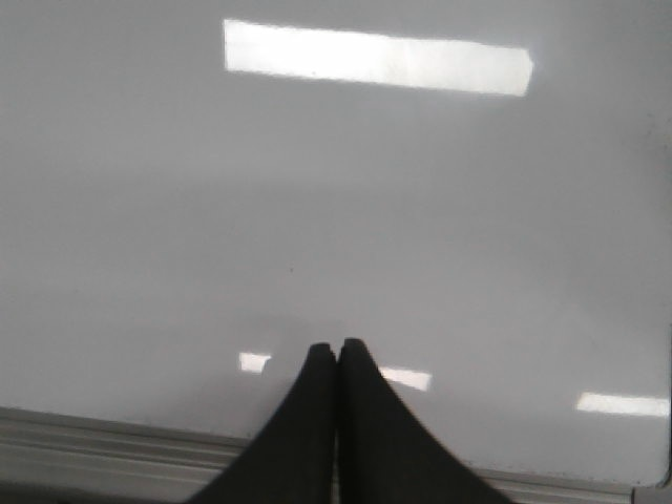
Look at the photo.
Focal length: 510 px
In this picture, how far from the camera is pixel column 568, row 389? Tell me briefly.
Answer: Seen from the camera, pixel column 568, row 389 lies at a depth of 15.7 centimetres.
What's the distance from my viewpoint to pixel column 327, row 345? Tell me briefly.
Answer: The depth of pixel column 327, row 345 is 10.9 centimetres.
Say the depth of pixel column 601, row 219. Tell me briefly.
Answer: In this image, the depth of pixel column 601, row 219 is roughly 16.3 centimetres.
Camera distance of pixel column 458, row 113? Tell me briefly.
Answer: Pixel column 458, row 113 appears at a camera distance of 16.3 centimetres.
depth from camera for pixel column 83, row 332
Tell me briefly.
Answer: Seen from the camera, pixel column 83, row 332 lies at a depth of 15.3 centimetres.
Please estimate how far pixel column 568, row 389 lies from pixel column 83, row 332. Tell me briefly.
Answer: Pixel column 568, row 389 and pixel column 83, row 332 are 14.6 centimetres apart.
